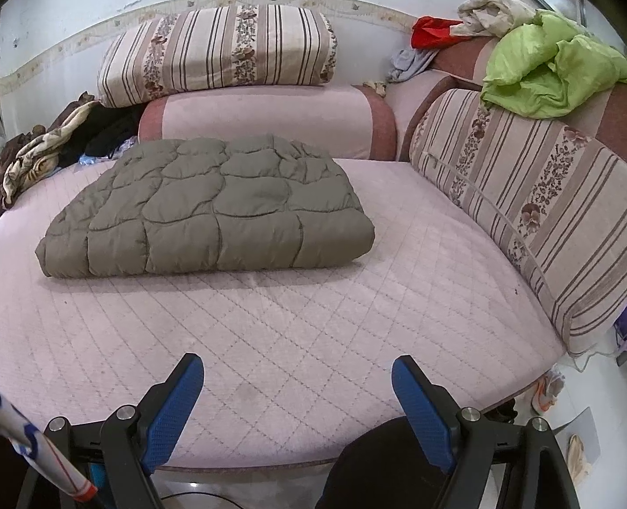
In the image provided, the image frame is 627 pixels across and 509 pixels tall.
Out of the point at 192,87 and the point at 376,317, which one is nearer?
the point at 376,317

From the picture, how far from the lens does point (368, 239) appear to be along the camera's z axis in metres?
0.372

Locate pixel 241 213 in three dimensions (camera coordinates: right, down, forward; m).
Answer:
(-0.090, -0.053, 0.331)

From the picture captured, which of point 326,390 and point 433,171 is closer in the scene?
point 326,390

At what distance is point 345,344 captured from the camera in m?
0.298

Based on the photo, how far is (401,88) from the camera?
0.834m

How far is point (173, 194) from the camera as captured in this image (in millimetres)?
335

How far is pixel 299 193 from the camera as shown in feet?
1.282

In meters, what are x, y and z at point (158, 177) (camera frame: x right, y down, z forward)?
(-0.240, -0.127, 0.364)

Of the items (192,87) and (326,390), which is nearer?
(326,390)

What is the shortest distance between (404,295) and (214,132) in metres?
0.662

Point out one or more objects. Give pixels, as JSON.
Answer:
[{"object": "lime-green cloth", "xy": [554, 76]}]

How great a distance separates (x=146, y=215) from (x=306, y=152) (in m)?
0.340

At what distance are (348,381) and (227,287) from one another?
7.61 inches

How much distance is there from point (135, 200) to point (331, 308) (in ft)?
1.023

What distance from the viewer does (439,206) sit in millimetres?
620

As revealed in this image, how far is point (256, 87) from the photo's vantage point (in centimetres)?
71.6

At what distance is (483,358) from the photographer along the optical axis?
0.962 ft
